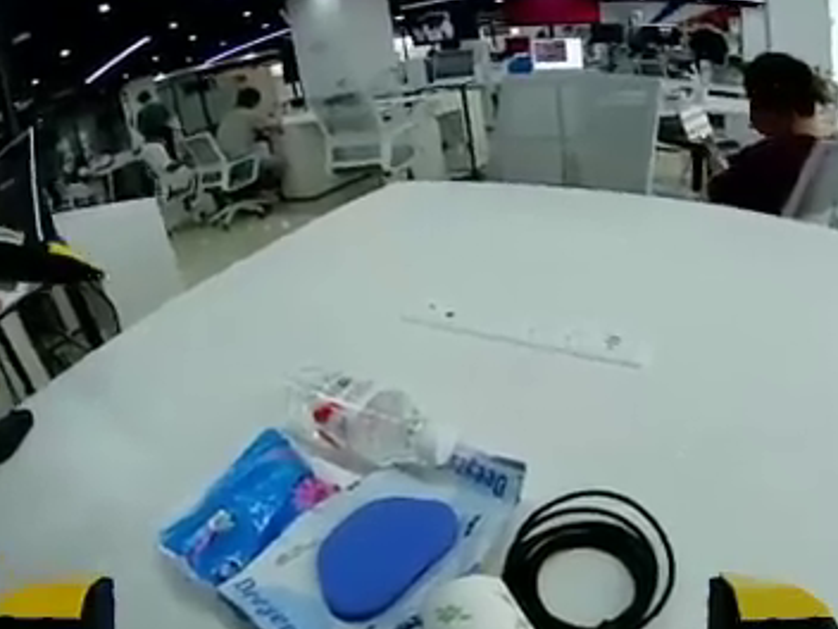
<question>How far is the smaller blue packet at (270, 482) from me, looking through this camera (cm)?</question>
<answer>38.8</answer>
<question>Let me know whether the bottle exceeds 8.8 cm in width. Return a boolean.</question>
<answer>False</answer>
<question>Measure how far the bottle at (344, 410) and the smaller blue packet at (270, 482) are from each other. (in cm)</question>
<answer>8.4</answer>
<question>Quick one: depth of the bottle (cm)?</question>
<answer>41.2</answer>
